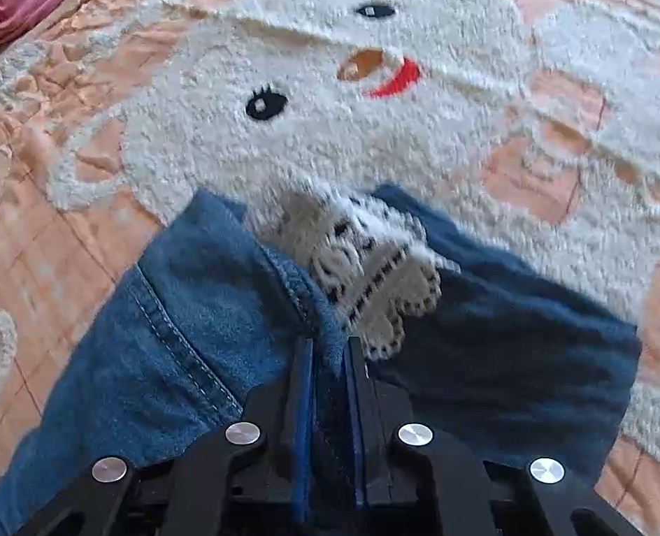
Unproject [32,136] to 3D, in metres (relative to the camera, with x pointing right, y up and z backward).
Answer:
(-0.250, 0.107, -0.284)

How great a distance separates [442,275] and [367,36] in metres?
0.19

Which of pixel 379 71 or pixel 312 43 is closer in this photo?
pixel 379 71

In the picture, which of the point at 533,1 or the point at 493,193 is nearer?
the point at 493,193

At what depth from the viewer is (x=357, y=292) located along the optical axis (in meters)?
0.14

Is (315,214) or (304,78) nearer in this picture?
(315,214)

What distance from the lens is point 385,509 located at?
0.211 ft

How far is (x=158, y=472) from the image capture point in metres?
0.07

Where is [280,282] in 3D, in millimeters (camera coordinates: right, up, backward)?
(-16, -5, -137)

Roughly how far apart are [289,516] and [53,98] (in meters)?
0.39

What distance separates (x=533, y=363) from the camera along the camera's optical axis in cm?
12.7

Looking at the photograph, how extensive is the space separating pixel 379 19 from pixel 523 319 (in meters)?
0.23

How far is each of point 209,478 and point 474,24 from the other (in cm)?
28.1

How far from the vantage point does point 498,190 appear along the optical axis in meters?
0.18

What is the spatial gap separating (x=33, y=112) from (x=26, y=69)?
0.12 meters

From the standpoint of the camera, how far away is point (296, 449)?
7.6cm

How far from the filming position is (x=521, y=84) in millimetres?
205

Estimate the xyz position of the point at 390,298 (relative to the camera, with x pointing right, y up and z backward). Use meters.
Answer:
(0.020, -0.010, -0.139)

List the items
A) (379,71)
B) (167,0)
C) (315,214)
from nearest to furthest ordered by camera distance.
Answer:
(315,214) → (379,71) → (167,0)

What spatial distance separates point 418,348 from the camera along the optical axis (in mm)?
138

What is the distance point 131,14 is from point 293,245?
1.225ft

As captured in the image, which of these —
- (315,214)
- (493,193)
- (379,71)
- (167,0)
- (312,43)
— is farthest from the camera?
(167,0)

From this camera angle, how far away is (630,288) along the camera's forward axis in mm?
148
